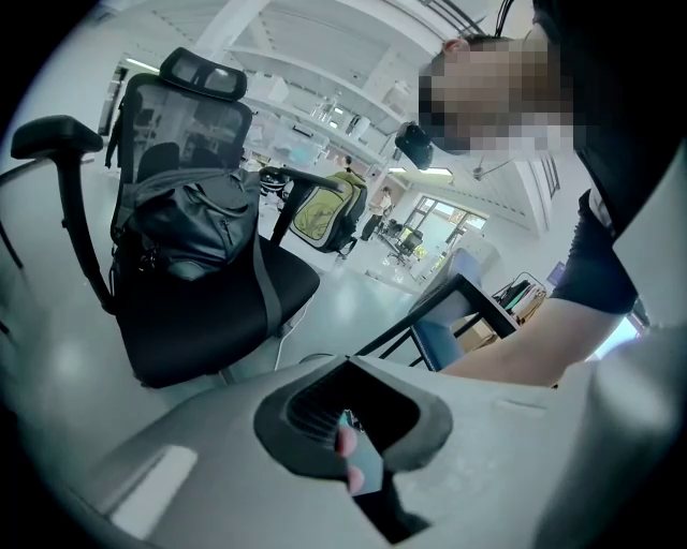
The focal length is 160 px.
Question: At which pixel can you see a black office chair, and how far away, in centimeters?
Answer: column 204, row 312, 24 centimetres

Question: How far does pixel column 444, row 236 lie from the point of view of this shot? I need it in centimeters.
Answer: The camera depth at pixel column 444, row 236 is 426 centimetres.

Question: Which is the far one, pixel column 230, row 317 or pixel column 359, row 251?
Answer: Between pixel column 230, row 317 and pixel column 359, row 251, the greater distance from the camera belongs to pixel column 359, row 251.

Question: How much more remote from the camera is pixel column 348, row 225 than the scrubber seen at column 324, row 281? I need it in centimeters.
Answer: I don't see any scrubber in this image.

